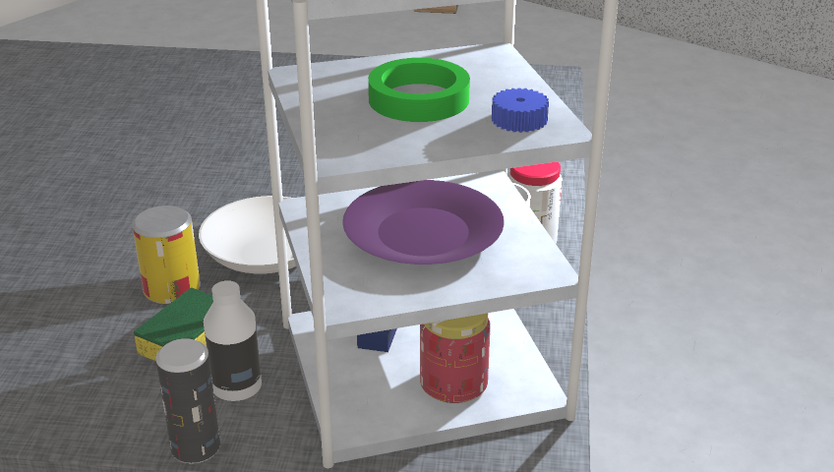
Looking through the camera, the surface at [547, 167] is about 4.8 feet away.
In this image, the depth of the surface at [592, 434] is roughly 7.4 feet.
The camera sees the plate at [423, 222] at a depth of 4.0 feet.
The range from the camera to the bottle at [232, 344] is 4.0 feet.
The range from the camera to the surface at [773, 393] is 7.8 feet.
